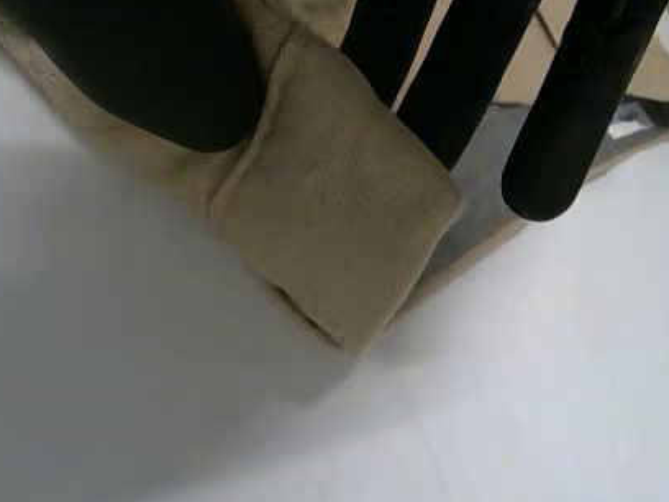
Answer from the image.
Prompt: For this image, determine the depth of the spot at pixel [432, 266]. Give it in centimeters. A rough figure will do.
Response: 18 cm

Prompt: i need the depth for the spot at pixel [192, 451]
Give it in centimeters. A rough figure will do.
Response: 12 cm

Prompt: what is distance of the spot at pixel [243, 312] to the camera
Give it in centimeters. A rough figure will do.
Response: 14 cm

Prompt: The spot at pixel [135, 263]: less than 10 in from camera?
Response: yes

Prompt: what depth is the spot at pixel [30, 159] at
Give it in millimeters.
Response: 123 mm

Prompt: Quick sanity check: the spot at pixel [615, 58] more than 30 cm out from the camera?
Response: no

